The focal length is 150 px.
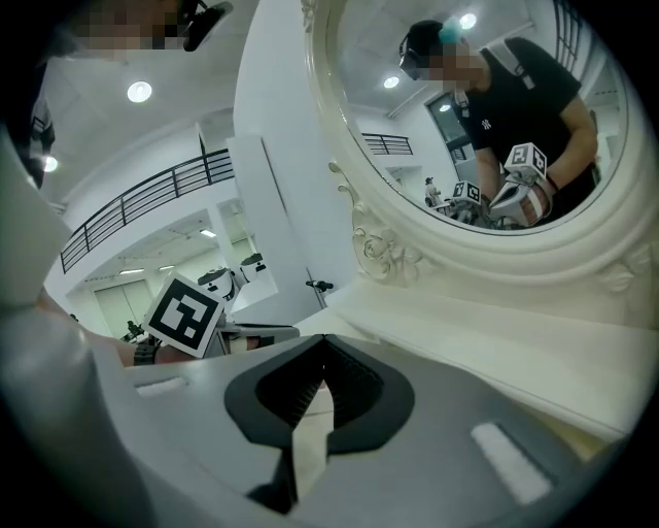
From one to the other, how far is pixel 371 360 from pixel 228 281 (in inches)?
104.07

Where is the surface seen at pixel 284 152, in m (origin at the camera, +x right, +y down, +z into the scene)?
(-0.218, -0.538, 0.683)

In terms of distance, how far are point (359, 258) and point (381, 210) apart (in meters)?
0.16

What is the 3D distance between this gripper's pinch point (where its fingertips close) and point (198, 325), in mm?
118

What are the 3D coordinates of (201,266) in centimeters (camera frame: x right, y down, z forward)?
(-331.6, 20.5, 342.8)

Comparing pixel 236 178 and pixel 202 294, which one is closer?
pixel 202 294

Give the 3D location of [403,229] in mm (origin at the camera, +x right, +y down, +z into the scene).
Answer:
(125, -49, 243)

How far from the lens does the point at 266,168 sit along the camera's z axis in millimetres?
944

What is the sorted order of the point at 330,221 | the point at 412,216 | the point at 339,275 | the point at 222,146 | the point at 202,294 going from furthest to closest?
the point at 222,146, the point at 339,275, the point at 330,221, the point at 412,216, the point at 202,294

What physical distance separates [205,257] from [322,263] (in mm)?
4185

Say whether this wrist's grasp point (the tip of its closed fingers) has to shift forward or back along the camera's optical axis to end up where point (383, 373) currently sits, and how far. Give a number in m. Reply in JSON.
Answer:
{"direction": "back", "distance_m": 0.047}

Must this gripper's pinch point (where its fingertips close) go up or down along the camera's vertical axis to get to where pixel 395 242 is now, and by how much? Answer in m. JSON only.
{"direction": "up", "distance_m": 0.084}

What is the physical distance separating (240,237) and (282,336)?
399.6cm

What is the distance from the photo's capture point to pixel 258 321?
981mm

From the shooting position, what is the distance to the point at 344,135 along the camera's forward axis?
283mm

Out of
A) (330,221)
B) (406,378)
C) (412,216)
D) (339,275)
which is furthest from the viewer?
(339,275)

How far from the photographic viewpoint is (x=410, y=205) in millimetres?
237

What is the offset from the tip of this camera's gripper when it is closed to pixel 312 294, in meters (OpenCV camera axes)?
(-0.105, 0.204, 0.999)

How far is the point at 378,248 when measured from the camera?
316 millimetres

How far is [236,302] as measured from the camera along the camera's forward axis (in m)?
1.13

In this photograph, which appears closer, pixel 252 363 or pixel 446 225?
pixel 252 363

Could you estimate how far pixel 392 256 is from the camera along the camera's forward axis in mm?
305

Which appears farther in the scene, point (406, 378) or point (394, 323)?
point (394, 323)

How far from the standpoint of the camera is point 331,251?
0.63 m

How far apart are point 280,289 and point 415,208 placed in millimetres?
966

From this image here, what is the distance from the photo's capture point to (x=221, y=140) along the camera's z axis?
2899 mm

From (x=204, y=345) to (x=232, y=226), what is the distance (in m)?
4.11
